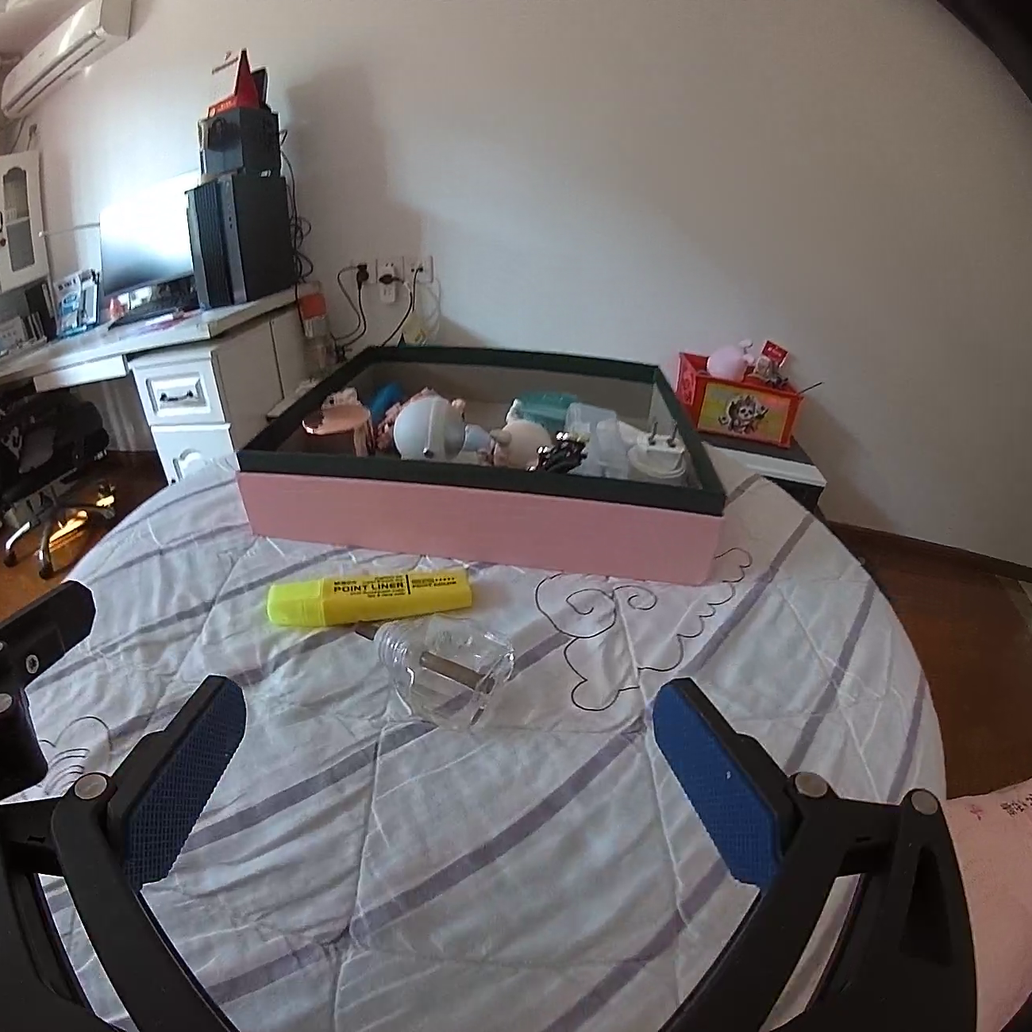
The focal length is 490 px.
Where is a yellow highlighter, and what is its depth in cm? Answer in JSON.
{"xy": [333, 600], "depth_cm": 23.2}
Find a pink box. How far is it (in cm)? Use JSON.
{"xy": [479, 514], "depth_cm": 25.6}
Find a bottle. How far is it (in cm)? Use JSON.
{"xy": [448, 668], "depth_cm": 21.2}
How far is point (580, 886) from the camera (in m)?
0.131
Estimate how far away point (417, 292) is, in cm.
129.7
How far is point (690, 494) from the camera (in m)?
0.223
